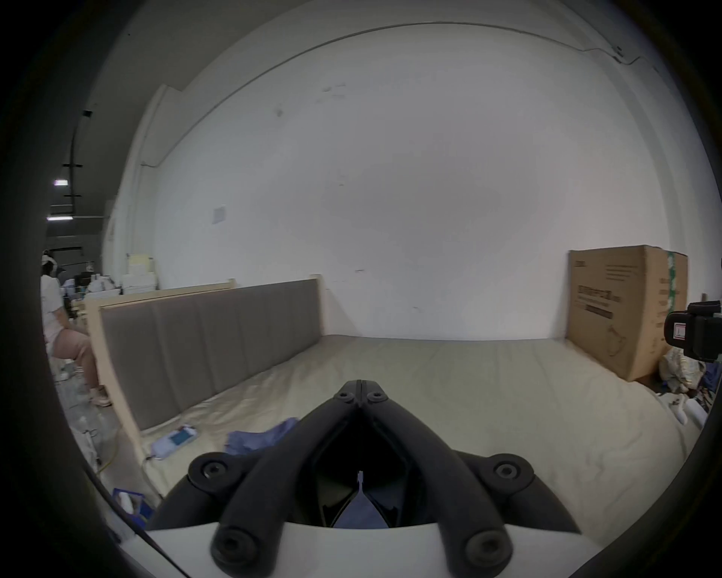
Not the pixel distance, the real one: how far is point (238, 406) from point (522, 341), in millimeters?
Around 1312 millimeters

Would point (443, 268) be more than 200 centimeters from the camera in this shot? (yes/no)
No

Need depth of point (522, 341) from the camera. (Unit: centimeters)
Around 91.5 centimeters

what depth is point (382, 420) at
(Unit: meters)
Around 0.072 meters

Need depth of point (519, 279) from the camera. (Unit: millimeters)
Around 954 millimeters

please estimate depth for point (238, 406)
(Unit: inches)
Around 20.9 inches

